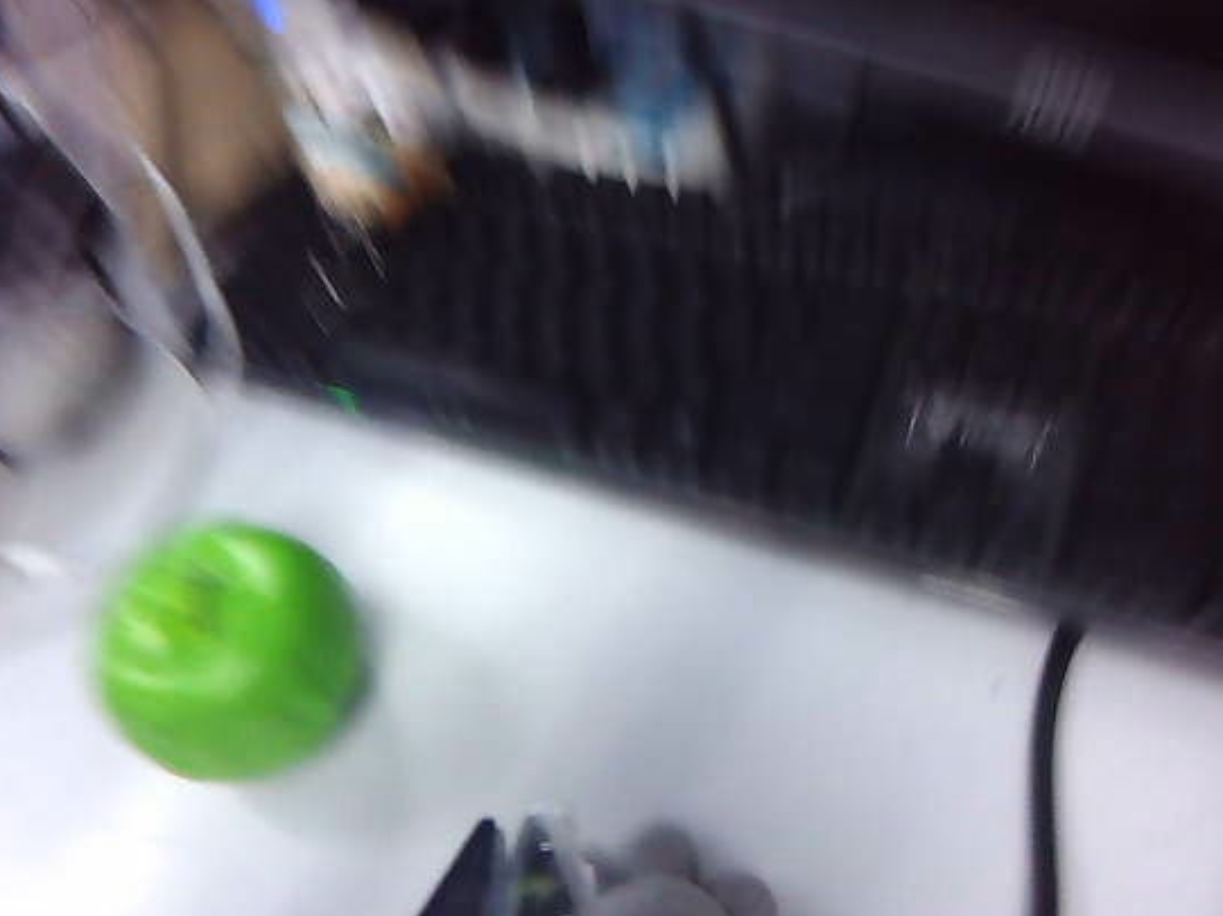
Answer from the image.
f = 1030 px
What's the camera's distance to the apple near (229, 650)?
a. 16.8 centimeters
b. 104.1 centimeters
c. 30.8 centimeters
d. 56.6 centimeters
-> c.
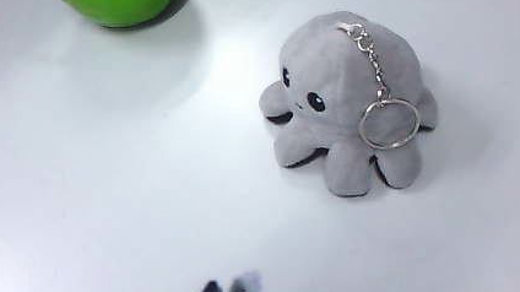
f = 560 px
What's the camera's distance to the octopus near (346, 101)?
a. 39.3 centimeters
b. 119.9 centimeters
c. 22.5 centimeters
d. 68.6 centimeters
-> c.
